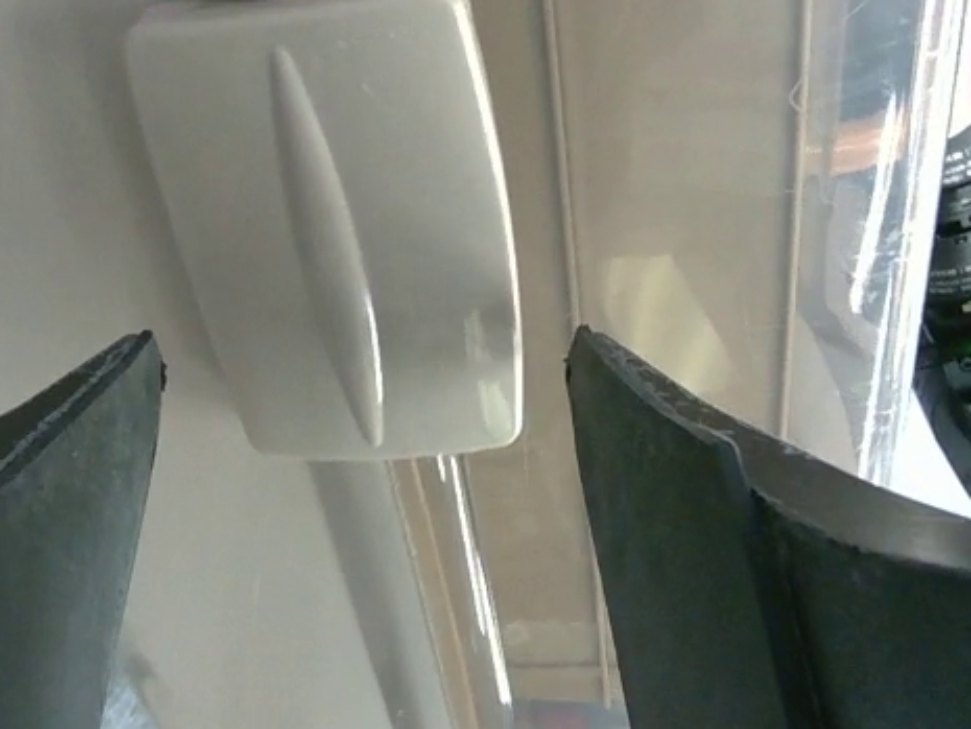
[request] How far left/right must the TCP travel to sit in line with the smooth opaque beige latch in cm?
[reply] 0.5 left
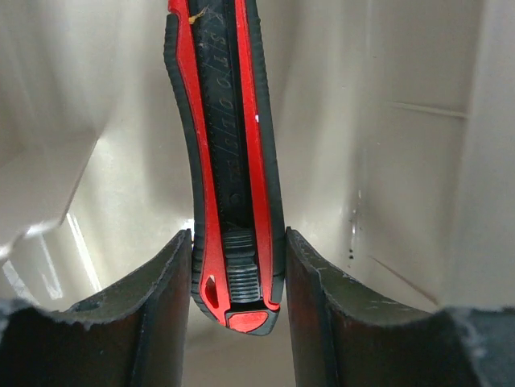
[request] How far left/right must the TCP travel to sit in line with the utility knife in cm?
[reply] 0.2 left
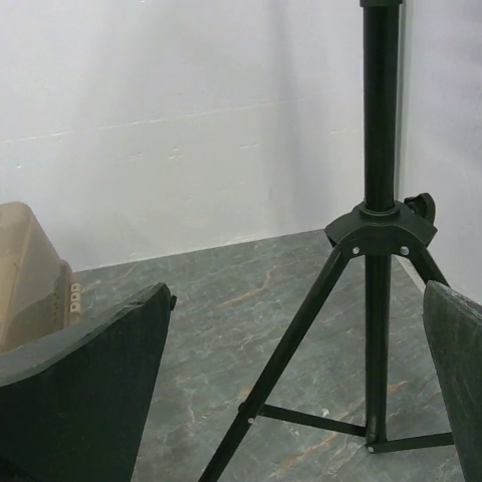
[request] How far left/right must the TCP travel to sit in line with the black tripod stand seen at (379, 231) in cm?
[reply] 5.1 right
